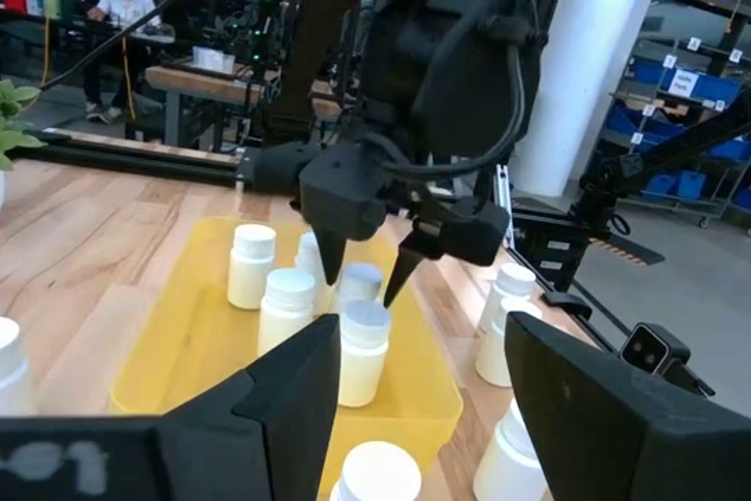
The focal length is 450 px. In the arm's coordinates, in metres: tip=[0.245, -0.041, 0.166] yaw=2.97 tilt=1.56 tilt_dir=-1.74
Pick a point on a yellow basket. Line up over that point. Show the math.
Yellow basket: at (196, 345)
Going straight down, the gripper lands: below the image
Error right in the image ≈ -0.131 m
Error up in the image ≈ 0.210 m
Image right, in the arm's axes = (cos(yaw), sin(yaw)) = (cos(2.97), sin(2.97)) = (-0.985, 0.171)
Image up, in the arm's axes = (-sin(yaw), cos(yaw)) = (-0.171, -0.985)
Move = error right * image right + error up * image up = -0.131 * (-0.985, 0.171) + 0.210 * (-0.171, -0.985) = (0.093, -0.229) m
Target = tip + move = (0.245, -0.041) + (0.093, -0.229) = (0.338, -0.270) m
Length of the move = sqrt(0.093^2 + (-0.229)^2) = 0.247 m
Already lined up (within 0.02 m)? 0.247 >= 0.02, so no
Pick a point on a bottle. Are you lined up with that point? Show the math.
Bottle: at (252, 255)
Going straight down, the gripper lands: below the image
Error right in the image ≈ -0.110 m
Error up in the image ≈ 0.269 m
Image right, in the arm's axes = (cos(yaw), sin(yaw)) = (cos(2.97), sin(2.97)) = (-0.985, 0.171)
Image up, in the arm's axes = (-sin(yaw), cos(yaw)) = (-0.171, -0.985)
Move = error right * image right + error up * image up = -0.110 * (-0.985, 0.171) + 0.269 * (-0.171, -0.985) = (0.062, -0.284) m
Target = tip + move = (0.245, -0.041) + (0.062, -0.284) = (0.307, -0.325) m
Length of the move = sqrt(0.062^2 + (-0.284)^2) = 0.291 m
Lined up (within 0.02 m)? 0.291 >= 0.02, so no
